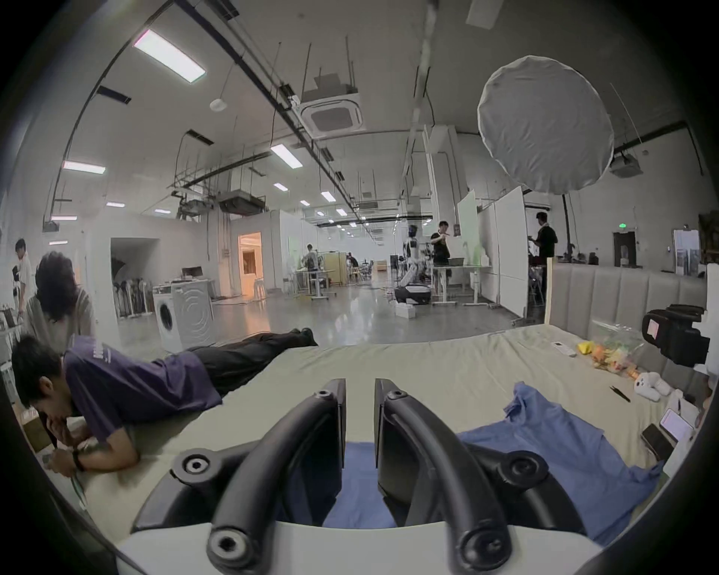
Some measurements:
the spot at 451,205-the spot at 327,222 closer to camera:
the spot at 451,205
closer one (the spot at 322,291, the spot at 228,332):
the spot at 228,332
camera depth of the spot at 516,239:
2.35 m
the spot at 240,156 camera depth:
4.97 m
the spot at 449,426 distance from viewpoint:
0.42 m
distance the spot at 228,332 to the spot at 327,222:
5.53 m
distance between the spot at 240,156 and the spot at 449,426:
7.34 m
